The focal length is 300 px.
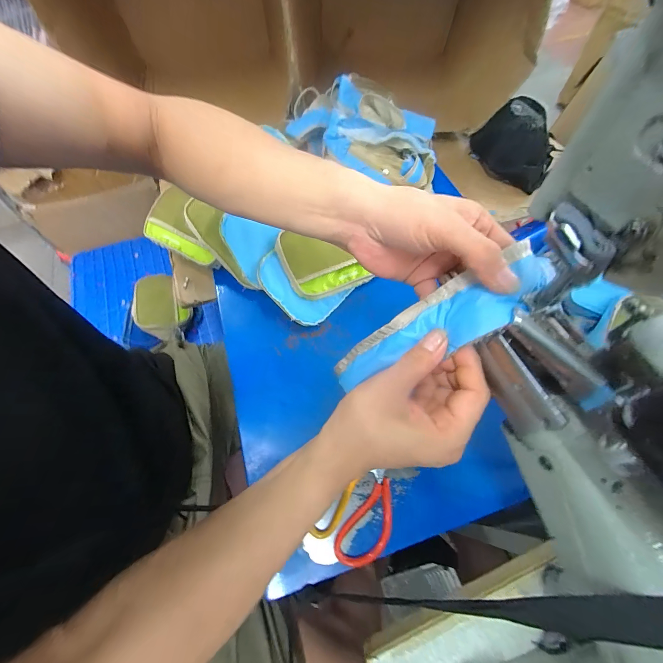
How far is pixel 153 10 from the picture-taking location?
3.775 feet

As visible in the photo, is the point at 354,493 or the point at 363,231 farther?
the point at 354,493

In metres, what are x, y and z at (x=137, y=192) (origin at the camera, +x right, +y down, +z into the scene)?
(-0.666, -0.476, 1.035)

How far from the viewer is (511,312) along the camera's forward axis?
203mm

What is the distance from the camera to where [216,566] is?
0.200 meters

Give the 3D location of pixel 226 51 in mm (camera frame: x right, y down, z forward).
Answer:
(-400, -1069, 1154)

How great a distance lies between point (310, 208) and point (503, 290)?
15.9cm

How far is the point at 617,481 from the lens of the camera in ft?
0.555

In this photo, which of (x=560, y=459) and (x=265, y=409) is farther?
(x=265, y=409)

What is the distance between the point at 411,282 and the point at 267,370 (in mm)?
315

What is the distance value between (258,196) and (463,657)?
432 millimetres

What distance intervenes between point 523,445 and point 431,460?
69 mm

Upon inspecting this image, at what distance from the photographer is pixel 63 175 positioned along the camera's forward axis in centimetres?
85.3

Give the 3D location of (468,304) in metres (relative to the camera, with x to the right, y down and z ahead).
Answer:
(0.101, -0.020, 0.223)

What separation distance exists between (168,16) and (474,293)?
65.14 inches

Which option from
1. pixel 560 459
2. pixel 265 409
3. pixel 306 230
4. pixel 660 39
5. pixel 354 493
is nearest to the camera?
pixel 660 39

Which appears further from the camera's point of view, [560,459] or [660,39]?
[560,459]

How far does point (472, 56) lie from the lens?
40.06 inches

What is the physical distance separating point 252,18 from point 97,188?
0.790 metres

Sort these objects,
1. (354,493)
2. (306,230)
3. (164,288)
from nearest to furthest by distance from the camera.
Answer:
1. (306,230)
2. (354,493)
3. (164,288)

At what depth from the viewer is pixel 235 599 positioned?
0.674 feet

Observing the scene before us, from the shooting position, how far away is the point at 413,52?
1.084 meters

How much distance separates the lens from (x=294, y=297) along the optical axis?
50.6 cm
